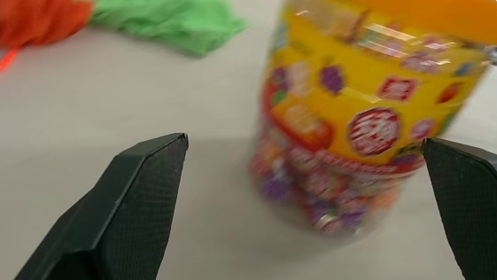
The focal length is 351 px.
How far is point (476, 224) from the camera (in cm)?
7.6
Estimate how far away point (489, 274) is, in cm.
7.1
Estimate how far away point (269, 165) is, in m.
0.258
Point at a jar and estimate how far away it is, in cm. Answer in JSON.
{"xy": [382, 70], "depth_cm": 17.9}
